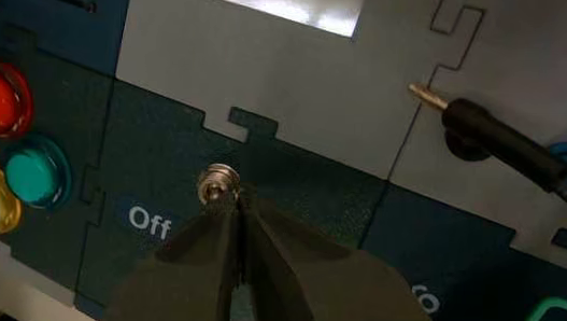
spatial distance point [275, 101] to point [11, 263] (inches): 5.9
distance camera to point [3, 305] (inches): 13.2
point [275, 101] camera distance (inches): 5.9
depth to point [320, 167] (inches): 6.0
